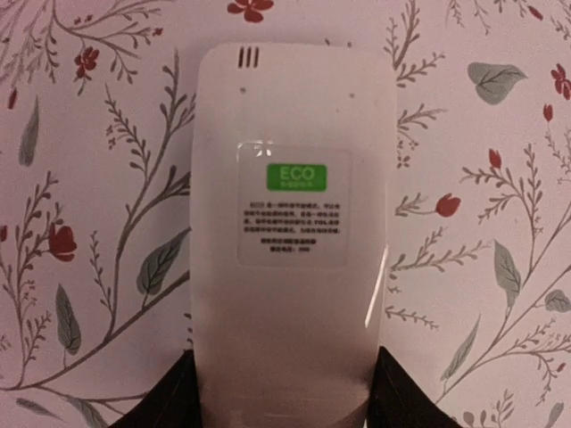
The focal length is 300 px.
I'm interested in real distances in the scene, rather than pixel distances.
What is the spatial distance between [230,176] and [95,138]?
0.06m

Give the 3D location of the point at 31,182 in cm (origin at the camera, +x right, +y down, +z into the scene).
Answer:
(-10.7, -1.2, 9.9)

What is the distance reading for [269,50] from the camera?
74 mm

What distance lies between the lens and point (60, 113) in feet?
0.32

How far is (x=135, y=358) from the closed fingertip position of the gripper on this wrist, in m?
0.06

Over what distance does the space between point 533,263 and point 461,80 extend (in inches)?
3.06

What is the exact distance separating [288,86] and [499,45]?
96mm

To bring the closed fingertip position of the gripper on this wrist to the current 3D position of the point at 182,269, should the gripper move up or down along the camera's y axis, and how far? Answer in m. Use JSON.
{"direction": "up", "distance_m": 0.032}

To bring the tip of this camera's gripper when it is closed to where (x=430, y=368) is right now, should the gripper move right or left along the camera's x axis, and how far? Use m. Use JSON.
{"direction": "right", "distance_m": 0.056}

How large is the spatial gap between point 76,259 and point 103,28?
95 mm

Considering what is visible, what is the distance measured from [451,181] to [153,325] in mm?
117

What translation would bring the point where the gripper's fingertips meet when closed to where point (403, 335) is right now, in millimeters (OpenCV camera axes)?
(42, -8, 3)

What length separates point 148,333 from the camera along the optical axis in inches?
3.89

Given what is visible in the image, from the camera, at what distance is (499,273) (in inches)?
3.69

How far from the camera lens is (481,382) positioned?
0.10 metres

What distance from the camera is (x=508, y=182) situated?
0.304 ft

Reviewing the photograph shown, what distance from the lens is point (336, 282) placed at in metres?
0.08

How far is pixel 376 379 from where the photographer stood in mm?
77

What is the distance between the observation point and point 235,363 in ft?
0.25

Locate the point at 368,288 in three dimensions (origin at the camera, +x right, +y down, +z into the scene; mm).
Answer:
(23, 21, 77)

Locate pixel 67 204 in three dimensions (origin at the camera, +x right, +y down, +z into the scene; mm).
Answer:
(-84, -2, 99)

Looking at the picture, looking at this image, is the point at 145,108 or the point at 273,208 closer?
the point at 273,208

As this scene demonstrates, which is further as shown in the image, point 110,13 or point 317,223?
point 110,13

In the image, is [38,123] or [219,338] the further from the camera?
[38,123]
